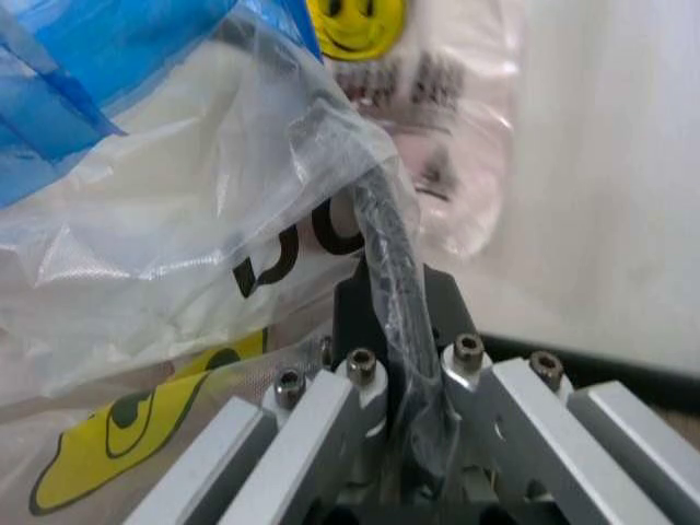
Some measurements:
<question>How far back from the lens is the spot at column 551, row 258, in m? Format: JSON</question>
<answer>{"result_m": 0.416}</answer>
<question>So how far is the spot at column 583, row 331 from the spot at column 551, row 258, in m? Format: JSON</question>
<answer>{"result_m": 0.097}</answer>
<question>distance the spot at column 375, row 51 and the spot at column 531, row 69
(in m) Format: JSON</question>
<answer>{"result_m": 0.148}</answer>
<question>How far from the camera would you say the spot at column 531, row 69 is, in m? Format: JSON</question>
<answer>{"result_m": 0.335}</answer>
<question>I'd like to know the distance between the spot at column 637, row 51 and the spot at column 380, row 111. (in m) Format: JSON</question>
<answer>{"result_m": 0.228}</answer>
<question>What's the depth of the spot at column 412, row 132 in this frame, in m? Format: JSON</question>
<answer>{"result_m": 0.364}</answer>
